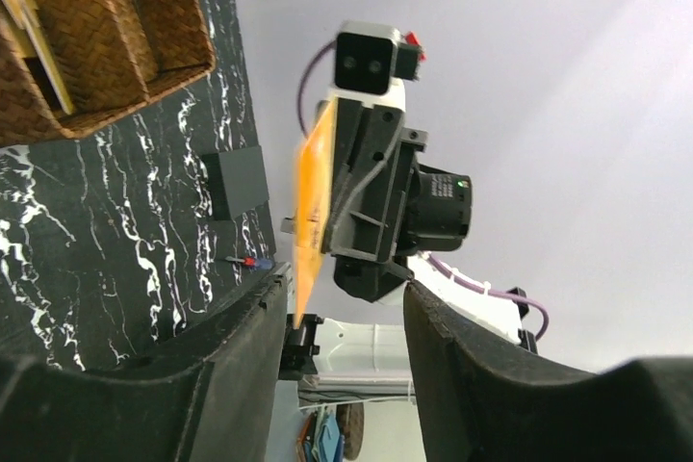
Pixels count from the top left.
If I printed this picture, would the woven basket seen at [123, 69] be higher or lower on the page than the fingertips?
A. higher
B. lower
A
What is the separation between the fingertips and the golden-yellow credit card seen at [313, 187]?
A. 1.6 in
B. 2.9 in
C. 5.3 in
A
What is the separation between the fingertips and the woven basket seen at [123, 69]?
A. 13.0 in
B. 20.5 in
A
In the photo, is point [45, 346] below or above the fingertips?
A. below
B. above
A
